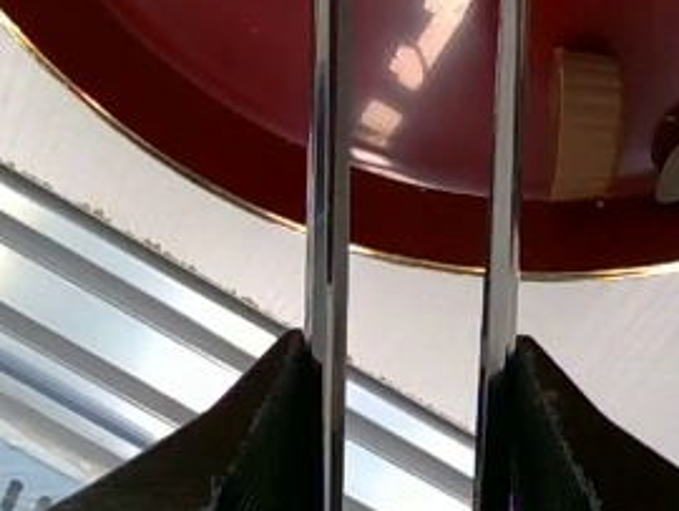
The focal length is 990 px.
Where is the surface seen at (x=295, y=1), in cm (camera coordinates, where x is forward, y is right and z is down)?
(24.0, -1.0, -6.2)

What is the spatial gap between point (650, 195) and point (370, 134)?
7.1 cm

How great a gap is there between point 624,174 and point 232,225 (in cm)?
10.8

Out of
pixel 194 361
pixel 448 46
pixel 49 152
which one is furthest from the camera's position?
pixel 194 361

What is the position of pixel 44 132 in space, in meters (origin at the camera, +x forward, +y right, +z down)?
(0.279, -0.081, -0.034)

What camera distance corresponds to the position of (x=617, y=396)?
273 mm

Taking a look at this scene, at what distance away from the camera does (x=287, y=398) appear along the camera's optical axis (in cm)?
11.6

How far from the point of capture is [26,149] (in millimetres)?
283

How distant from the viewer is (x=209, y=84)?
0.25 metres

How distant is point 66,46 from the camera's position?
0.24 meters

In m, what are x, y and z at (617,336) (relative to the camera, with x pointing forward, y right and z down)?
(0.264, 0.076, 0.022)

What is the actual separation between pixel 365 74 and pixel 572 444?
0.526 ft

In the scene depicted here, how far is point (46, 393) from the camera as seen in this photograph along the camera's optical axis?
320mm

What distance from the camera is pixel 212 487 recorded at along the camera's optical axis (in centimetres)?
8.8

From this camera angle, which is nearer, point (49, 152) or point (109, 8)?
point (109, 8)

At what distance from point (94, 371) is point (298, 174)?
0.346ft

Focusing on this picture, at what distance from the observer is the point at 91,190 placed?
0.28m

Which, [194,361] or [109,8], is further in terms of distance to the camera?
[194,361]

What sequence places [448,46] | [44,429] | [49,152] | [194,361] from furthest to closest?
[44,429] > [194,361] > [49,152] > [448,46]

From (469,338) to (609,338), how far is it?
0.129 feet

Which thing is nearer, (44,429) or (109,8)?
(109,8)

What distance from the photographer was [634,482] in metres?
0.09

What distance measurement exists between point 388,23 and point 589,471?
0.541 feet
